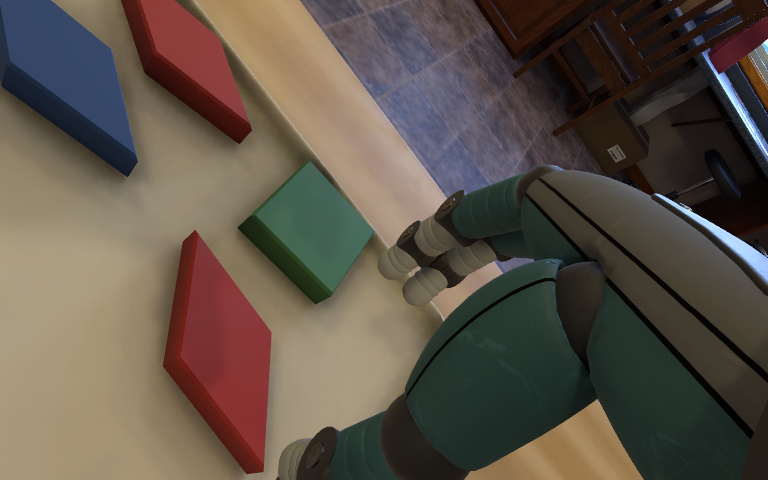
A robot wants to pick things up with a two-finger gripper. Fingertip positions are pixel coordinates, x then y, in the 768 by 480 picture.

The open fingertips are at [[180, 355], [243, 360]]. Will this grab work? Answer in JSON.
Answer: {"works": false, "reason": "too_narrow"}

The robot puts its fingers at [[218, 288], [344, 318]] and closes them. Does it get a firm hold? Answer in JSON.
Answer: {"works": false, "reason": "finger_hits_object"}

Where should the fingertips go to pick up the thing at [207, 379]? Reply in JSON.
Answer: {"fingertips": [[133, 345], [278, 359]]}

